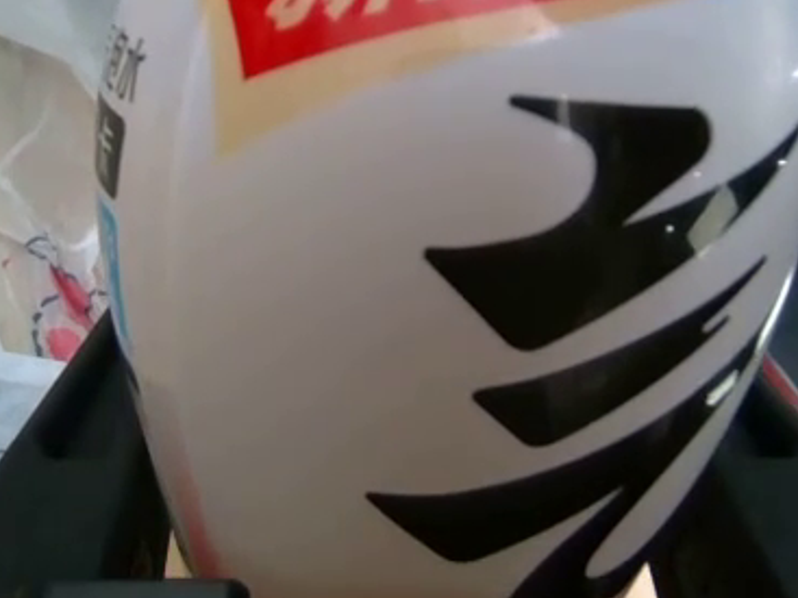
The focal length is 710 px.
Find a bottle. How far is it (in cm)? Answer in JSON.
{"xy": [459, 92], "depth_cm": 5.4}
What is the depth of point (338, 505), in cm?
6.8
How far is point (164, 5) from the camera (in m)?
0.060
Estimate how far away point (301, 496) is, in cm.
6.8
